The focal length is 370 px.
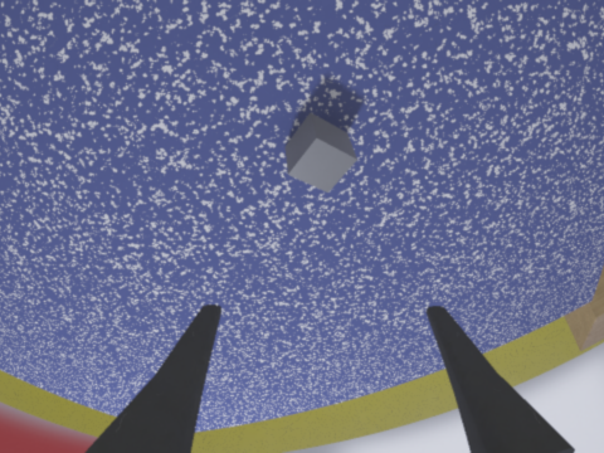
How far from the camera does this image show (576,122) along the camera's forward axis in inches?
8.57

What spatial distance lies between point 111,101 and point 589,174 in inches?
14.86

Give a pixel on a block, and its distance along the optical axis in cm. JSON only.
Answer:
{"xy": [320, 154], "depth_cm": 19.2}

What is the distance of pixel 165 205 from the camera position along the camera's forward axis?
0.796 feet

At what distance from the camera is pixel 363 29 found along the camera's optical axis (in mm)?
169

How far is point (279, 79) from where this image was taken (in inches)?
7.34

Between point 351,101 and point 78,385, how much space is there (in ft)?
2.007

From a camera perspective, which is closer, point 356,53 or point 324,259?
point 356,53

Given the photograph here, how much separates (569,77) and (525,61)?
45 mm

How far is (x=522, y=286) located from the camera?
1.267 ft

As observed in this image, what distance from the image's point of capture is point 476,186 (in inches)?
10.17

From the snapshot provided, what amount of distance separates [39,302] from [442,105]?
1.358 ft

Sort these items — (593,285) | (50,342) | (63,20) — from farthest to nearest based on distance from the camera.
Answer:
(593,285) > (50,342) > (63,20)

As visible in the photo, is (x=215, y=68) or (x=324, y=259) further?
(x=324, y=259)

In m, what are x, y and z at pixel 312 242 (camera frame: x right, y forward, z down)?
(0.008, 0.285, 0.012)

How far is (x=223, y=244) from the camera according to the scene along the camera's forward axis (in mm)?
277

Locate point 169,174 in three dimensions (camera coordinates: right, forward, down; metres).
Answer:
(-0.085, 0.224, -0.034)

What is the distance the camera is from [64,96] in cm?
17.2
